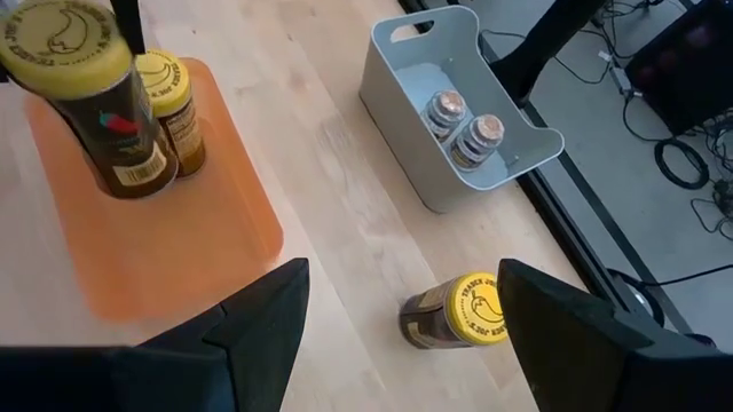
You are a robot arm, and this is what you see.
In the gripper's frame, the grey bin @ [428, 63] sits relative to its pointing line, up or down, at 0.062 m up.
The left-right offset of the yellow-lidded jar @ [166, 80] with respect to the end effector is 0.144 m to the left.
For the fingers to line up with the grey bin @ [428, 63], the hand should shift 0.062 m to the right.
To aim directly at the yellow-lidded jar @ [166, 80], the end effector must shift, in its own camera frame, up.
